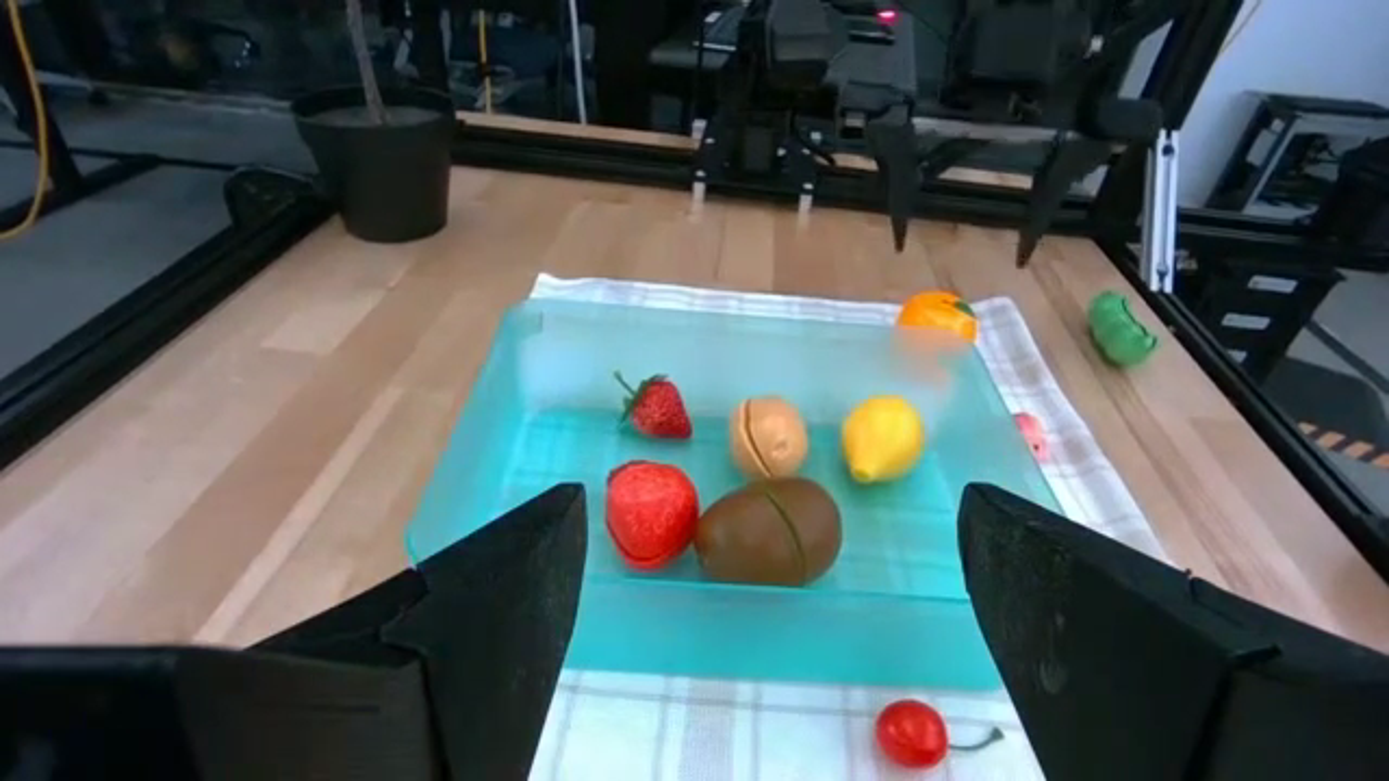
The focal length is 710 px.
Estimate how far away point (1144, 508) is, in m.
0.397
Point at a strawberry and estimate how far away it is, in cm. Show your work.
Pixel: (654, 404)
Endpoints: (653, 378), (653, 434)
Apparent size = 434 - 378 = 56 px
Actual size ≈ 3.1 cm
Depth = focal length · actual size / apparent size = 710 · 3.1 / 56 = 39.3 cm
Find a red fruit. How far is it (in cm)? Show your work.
Pixel: (654, 497)
Endpoints: (606, 515), (697, 515)
Apparent size = 697 - 606 = 91 px
Actual size ≈ 4.0 cm
Depth = focal length · actual size / apparent size = 710 · 4.0 / 91 = 31.2 cm
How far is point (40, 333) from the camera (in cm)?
168.2
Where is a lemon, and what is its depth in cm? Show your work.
Pixel: (884, 430)
Endpoints: (842, 444), (924, 433)
Apparent size = √((924 - 842)² + (444 - 433)²) = 83 px
Actual size ≈ 4.3 cm
Depth = focal length · actual size / apparent size = 710 · 4.3 / 83 = 36.8 cm
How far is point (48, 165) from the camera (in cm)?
217.8
